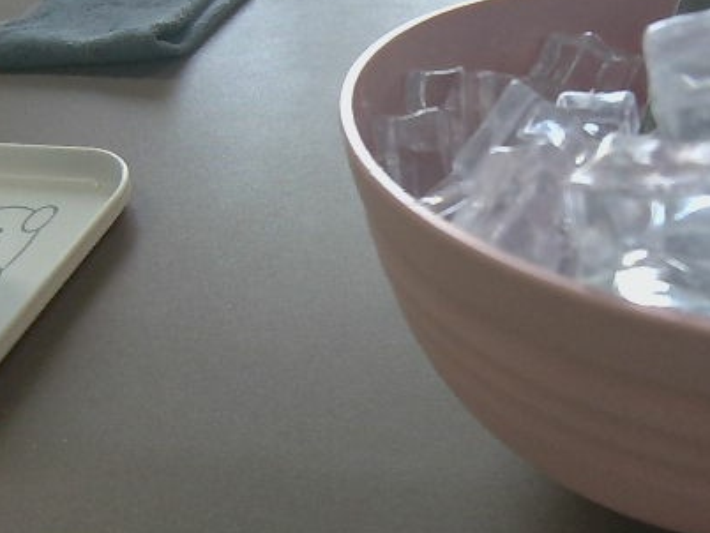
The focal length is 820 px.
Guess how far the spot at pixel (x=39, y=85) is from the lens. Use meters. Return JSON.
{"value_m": 0.480}
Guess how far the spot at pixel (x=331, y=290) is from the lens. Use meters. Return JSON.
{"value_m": 0.314}
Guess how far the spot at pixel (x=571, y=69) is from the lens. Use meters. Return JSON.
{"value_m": 0.257}
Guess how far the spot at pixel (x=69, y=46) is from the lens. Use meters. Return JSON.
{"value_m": 0.483}
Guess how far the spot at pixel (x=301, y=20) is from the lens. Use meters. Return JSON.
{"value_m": 0.496}
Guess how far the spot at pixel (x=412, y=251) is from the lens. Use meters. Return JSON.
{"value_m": 0.146}
